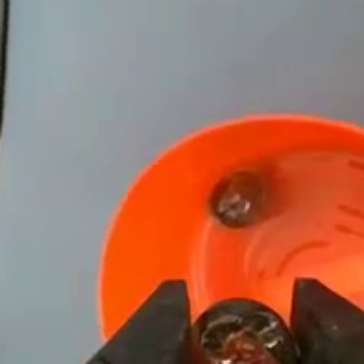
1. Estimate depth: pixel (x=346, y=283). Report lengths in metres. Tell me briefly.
The z-distance from the camera to pixel (x=346, y=283) is 0.191 m.
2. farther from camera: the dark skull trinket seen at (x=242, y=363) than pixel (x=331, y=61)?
no
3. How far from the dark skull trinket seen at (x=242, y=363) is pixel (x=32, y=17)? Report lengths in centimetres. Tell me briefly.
distance from pixel (x=32, y=17) to the dark skull trinket seen at (x=242, y=363) is roughly 18.4 cm
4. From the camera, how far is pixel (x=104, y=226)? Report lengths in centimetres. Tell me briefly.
The distance between the lens and pixel (x=104, y=226) is 23.5 cm.
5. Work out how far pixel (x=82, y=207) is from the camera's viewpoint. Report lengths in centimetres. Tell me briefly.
The range from the camera to pixel (x=82, y=207) is 24.0 cm.
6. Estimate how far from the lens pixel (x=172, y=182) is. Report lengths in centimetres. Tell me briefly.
Relative to the camera, pixel (x=172, y=182) sits at a depth of 17.8 cm.
